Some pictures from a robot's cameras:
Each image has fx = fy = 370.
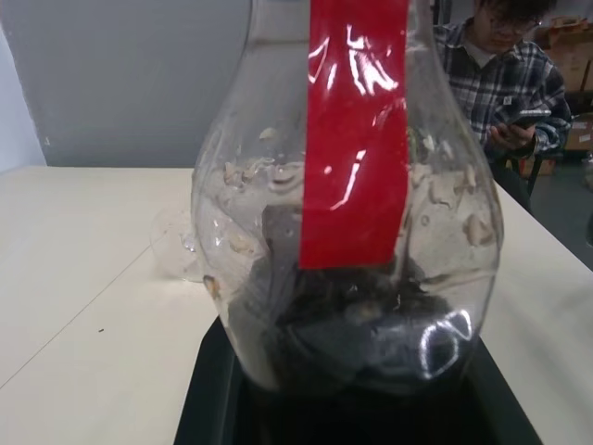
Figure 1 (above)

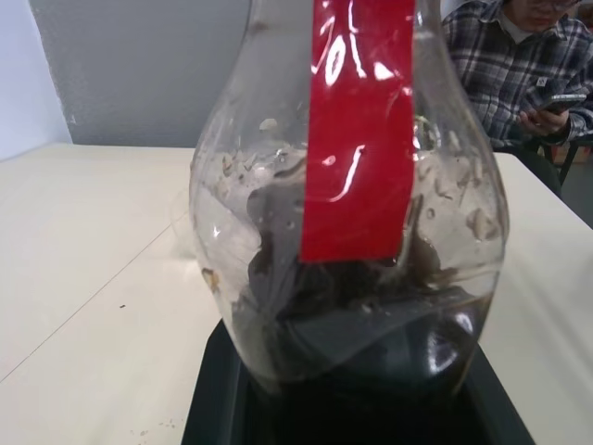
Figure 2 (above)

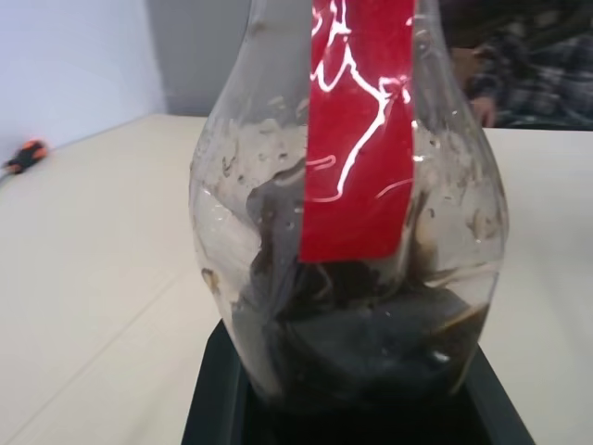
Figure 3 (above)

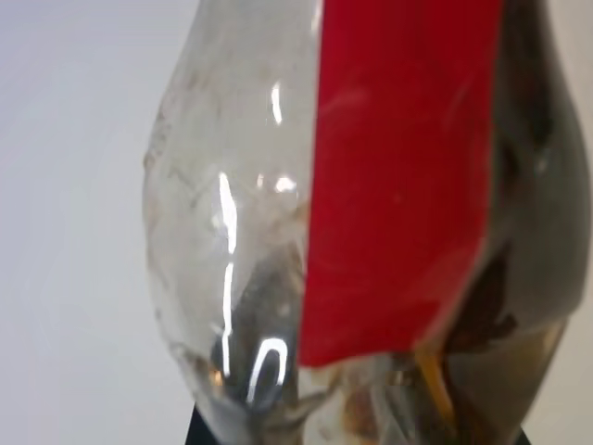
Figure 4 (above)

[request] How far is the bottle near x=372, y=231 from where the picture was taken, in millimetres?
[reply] 161 millimeters.
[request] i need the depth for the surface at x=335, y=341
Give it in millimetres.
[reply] 132 millimeters.
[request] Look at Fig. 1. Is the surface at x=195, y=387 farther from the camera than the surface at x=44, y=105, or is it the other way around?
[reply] The surface at x=44, y=105.
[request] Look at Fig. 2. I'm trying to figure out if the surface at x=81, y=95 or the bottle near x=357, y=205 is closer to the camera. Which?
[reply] The bottle near x=357, y=205.
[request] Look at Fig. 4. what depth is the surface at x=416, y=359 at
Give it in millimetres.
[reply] 74 millimeters.
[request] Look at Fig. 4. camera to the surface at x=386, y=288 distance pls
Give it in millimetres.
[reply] 159 millimeters.
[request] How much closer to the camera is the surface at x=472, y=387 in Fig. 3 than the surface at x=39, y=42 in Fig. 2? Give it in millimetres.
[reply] 595 millimeters.
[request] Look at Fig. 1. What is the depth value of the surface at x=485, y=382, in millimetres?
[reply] 65 millimeters.
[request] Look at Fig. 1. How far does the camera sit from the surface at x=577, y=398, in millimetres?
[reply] 203 millimeters.
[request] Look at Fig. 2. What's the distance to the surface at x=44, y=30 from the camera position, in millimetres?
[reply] 644 millimeters.
